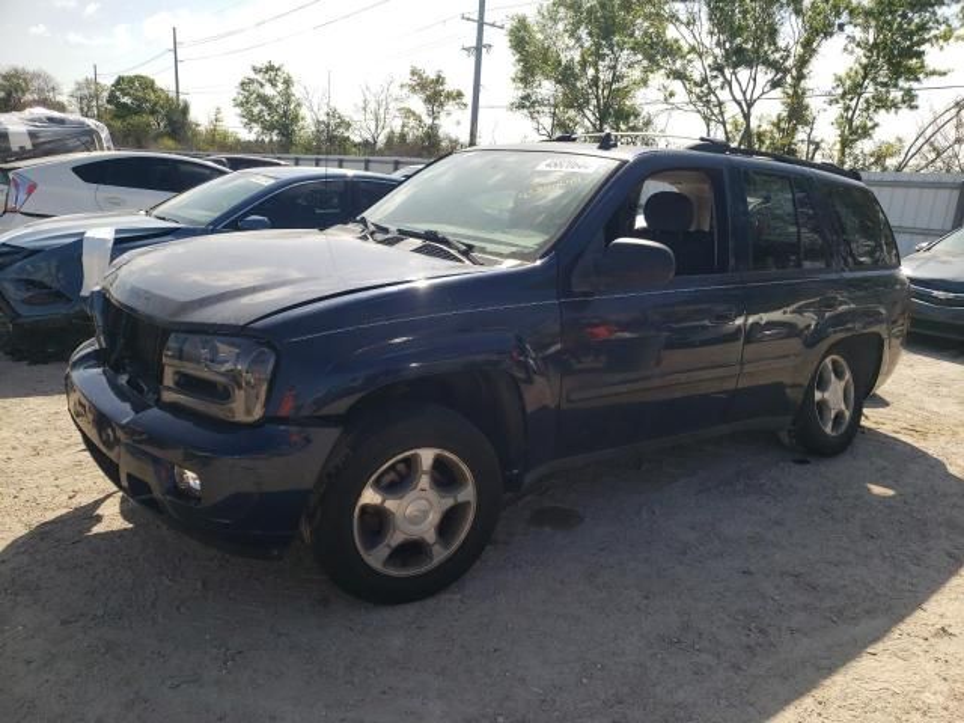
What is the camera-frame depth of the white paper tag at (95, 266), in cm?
430.9
